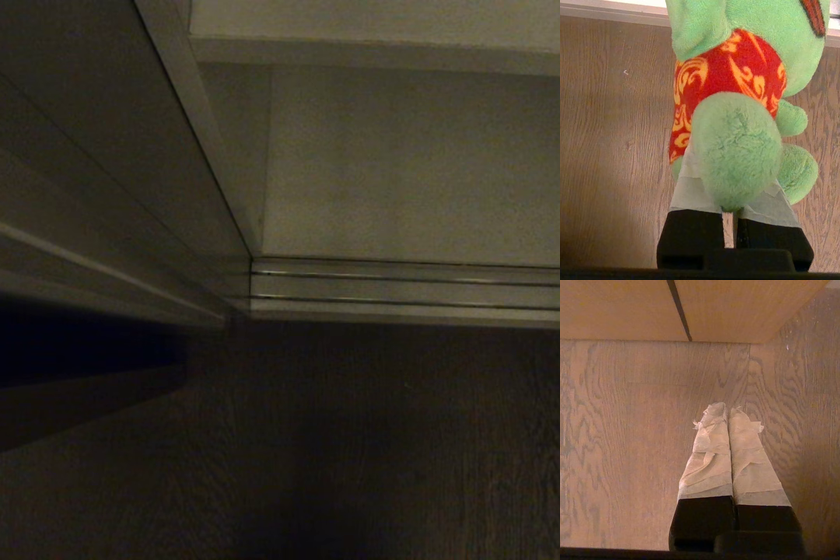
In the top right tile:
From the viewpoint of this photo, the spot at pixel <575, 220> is 569 mm away.
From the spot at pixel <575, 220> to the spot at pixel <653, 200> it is 185 mm.
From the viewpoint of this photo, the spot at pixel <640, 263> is 579 mm away.
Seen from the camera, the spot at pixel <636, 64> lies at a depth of 556 mm.
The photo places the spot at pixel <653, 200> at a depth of 575 mm.
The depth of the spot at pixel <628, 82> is 558 mm.
